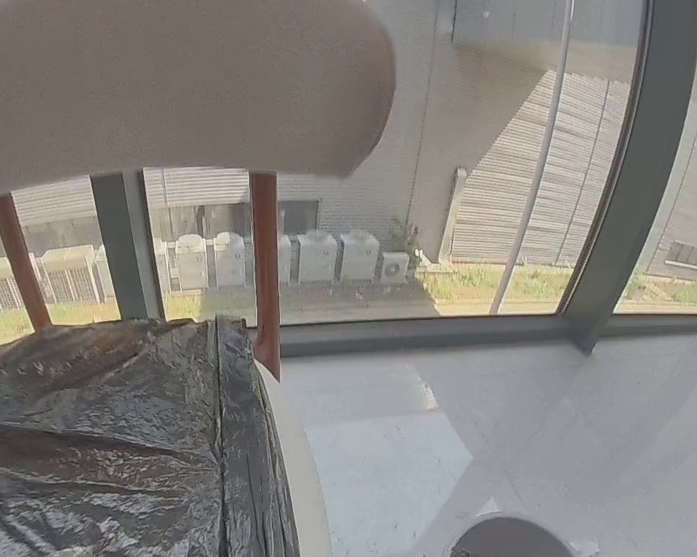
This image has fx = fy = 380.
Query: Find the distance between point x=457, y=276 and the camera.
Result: about 1.170 m
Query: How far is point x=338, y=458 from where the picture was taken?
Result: about 0.747 m
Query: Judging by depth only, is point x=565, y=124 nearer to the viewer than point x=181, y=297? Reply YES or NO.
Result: NO
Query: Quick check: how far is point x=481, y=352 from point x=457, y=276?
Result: about 0.251 m
